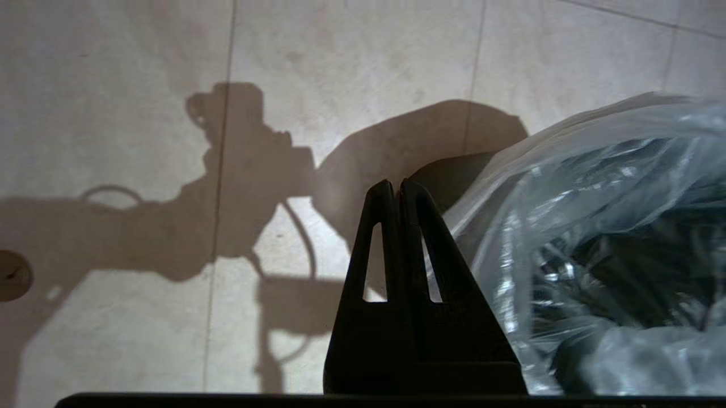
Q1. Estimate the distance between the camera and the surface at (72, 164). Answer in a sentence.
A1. I'd say 0.419 meters.

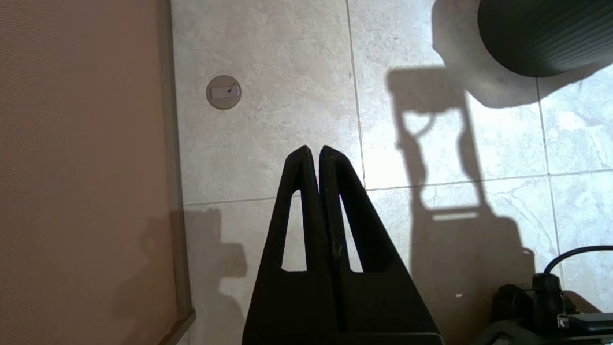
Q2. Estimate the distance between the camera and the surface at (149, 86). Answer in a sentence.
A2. I'd say 0.509 meters.

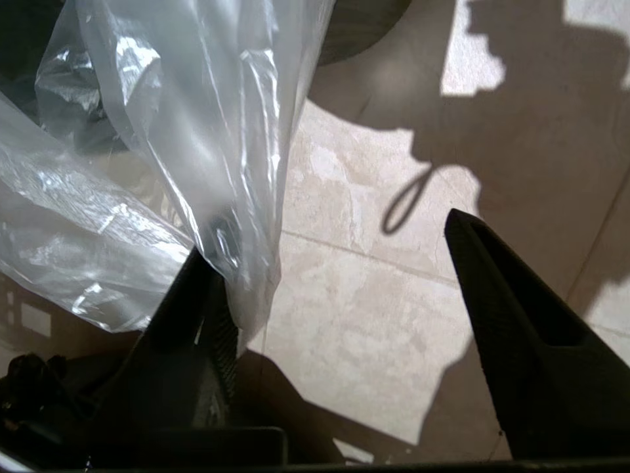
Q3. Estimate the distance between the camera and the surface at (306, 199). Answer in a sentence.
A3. I'd say 0.456 meters.

